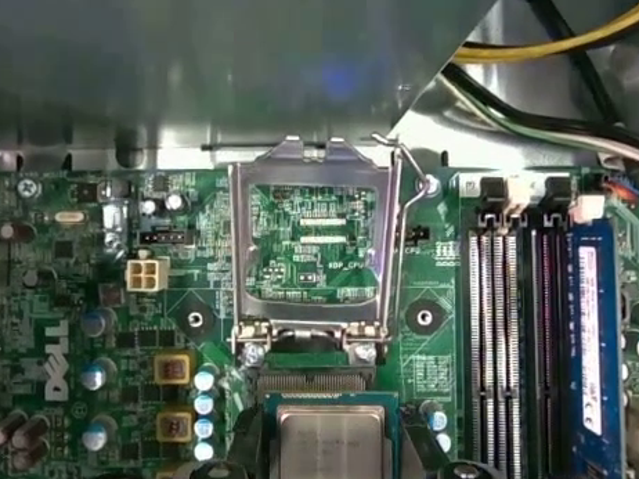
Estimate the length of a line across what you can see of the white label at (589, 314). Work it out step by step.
Actual span ≈ 5.3 cm
Endpoints: (587, 246), (593, 430)
Span in pixels = √((593 − 587)² + (430 − 246)²) = 184 px
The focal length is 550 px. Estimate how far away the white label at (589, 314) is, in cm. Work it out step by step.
Distance = focal length × actual span / span in pixels = 550 × 5.3 / 184 = 15.8 cm
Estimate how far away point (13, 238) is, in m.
0.176
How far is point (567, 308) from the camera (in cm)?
17.2
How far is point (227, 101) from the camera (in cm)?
12.8
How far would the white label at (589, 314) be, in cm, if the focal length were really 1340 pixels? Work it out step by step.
Distance = focal length × actual span / span in pixels = 1340 × 5.3 / 184 = 38.6 cm
